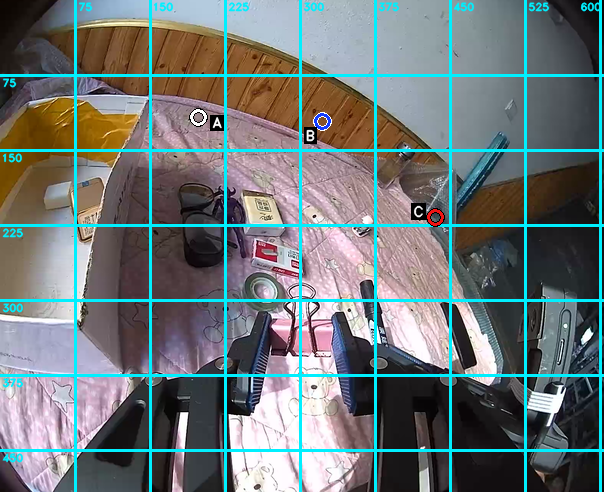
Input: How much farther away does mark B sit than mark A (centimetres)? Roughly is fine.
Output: Roughly 17cm farther from the camera.
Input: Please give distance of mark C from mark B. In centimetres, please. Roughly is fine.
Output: Roughly 66cm in a straight line.
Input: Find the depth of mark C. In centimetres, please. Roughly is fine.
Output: Looks like 95cm.
